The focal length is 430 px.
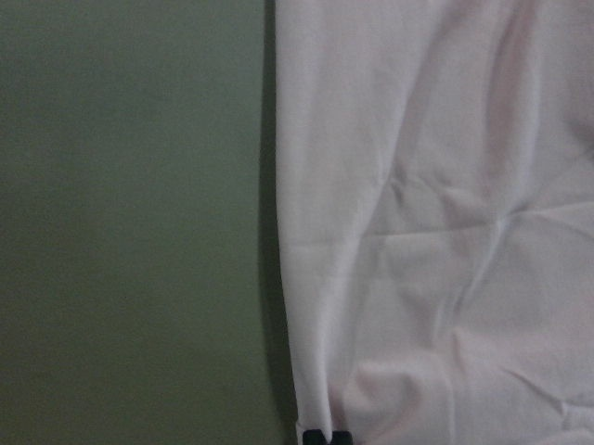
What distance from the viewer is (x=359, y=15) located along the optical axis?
17.5 centimetres

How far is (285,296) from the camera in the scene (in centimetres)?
16.1

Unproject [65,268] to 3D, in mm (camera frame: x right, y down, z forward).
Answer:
(-82, 15, 153)

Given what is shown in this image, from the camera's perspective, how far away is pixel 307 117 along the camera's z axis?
169mm

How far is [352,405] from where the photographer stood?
6.05 inches

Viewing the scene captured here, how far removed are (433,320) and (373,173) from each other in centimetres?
6.2

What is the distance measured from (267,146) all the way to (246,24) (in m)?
0.05

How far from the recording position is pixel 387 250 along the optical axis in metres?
0.17

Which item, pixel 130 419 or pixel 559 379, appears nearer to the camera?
pixel 130 419

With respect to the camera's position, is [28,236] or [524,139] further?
[524,139]

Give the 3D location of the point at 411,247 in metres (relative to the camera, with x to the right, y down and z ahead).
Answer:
(0.045, 0.009, 0.171)

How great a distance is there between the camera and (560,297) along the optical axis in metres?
0.18

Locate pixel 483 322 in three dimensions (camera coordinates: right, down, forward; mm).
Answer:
(74, 39, 172)

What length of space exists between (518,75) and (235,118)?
11.9 centimetres

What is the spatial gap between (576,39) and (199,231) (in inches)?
7.01

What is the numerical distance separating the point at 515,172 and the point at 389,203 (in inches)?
2.16

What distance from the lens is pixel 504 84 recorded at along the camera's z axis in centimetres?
18.0

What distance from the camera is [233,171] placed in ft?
0.54

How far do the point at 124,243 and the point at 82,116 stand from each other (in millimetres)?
50

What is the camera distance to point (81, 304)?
15.3 cm
